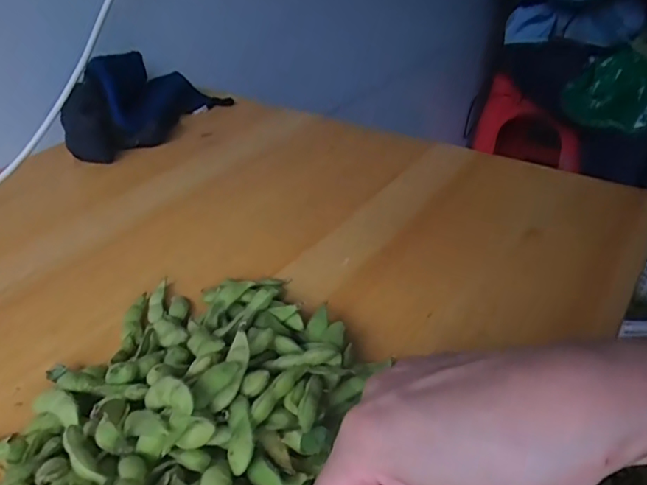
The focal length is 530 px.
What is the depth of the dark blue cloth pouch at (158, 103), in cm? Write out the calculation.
Endpoints: (74, 156), (231, 98)
Real size: about 19.3 cm
Size in the image = sqrt((231 - 74)^2 + (156 - 98)^2) = 167 px
Distance from the camera = focal length * real size / size in the image = 530 * 19.3 / 167 = 61.3 cm
